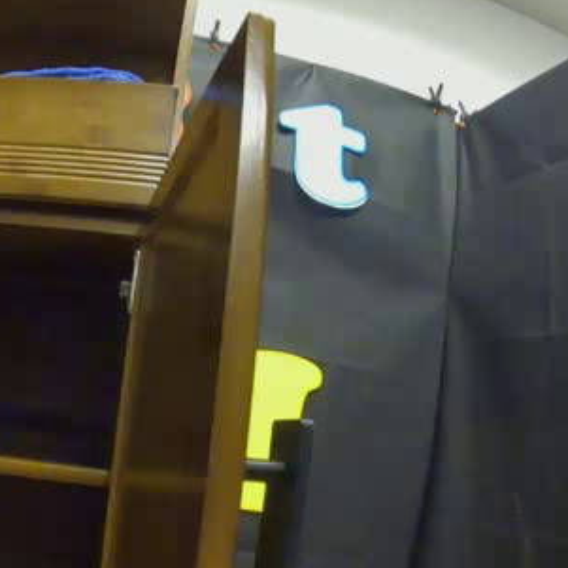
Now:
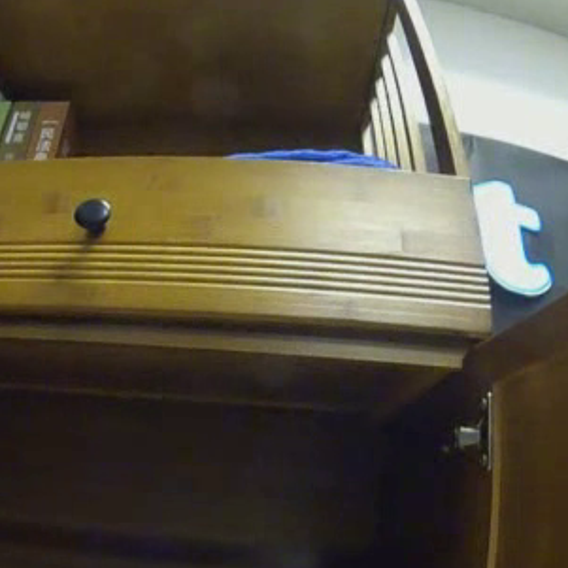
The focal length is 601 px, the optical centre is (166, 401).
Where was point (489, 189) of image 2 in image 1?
[316, 112]
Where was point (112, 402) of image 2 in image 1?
out of view
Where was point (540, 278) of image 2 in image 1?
[355, 193]
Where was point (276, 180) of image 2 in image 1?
[9, 91]
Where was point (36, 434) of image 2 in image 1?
out of view
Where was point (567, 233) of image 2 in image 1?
[395, 156]
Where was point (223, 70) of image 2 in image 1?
[49, 0]
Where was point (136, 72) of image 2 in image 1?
out of view
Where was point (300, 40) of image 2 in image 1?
out of view
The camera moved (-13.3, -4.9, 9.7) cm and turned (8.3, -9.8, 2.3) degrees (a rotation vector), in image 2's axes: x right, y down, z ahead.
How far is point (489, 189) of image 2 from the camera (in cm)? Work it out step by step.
Same point in image 1: (316, 112)
Lens distortion: too large to triangulate
Depth by eye ≈ 84.4 cm
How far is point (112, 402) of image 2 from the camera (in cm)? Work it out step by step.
Same point in image 1: out of view, so can't triangulate
Depth by eye ≈ 61.3 cm
